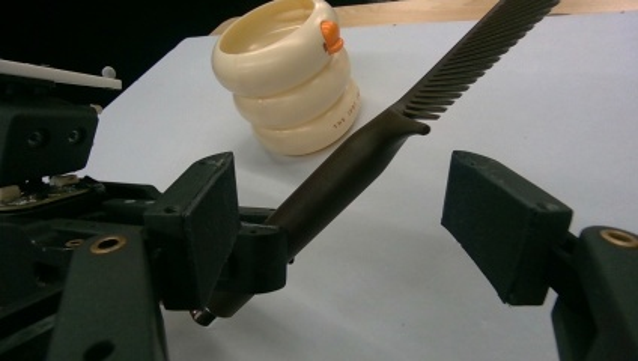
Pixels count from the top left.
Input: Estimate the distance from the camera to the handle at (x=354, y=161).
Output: 11.6 cm.
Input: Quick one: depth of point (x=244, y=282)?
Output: 11.7 cm.
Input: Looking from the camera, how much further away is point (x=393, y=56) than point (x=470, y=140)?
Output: 10.2 cm.
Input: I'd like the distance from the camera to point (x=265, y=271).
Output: 11.6 cm.
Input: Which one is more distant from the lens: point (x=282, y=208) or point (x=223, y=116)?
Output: Point (x=223, y=116).
